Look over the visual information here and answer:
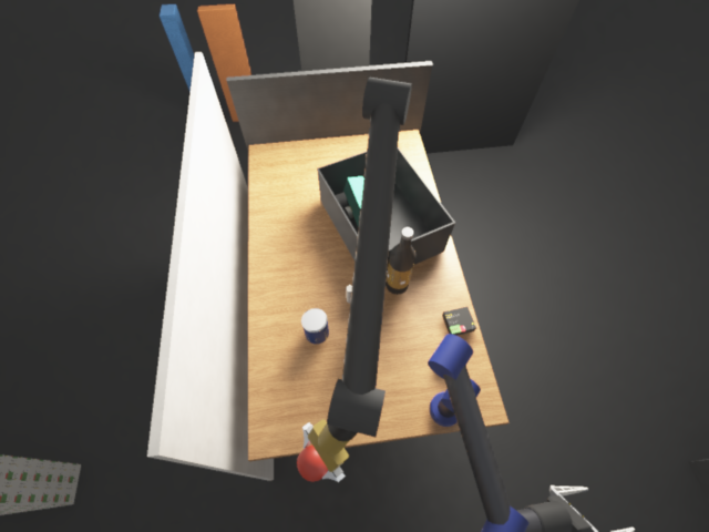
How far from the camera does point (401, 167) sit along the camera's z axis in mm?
1432

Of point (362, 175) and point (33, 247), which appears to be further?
point (33, 247)

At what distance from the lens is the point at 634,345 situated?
202.9cm

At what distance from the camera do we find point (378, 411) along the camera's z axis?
51.9 centimetres

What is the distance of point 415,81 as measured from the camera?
148.9 cm

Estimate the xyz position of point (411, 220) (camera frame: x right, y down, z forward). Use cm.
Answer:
(20.9, -16.8, 144.8)

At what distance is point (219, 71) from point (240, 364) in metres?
2.022

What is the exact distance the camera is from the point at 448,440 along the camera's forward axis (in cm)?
179.9

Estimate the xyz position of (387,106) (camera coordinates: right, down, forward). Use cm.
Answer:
(5.1, -25.0, 62.0)

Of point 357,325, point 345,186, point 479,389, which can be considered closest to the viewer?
point 357,325

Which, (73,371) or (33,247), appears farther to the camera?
(33,247)

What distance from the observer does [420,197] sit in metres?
1.385

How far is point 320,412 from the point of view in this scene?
111.1 centimetres

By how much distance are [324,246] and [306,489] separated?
107.9 centimetres

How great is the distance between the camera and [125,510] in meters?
1.660

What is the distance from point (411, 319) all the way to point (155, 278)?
1.619m

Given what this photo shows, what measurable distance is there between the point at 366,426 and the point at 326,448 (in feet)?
0.466
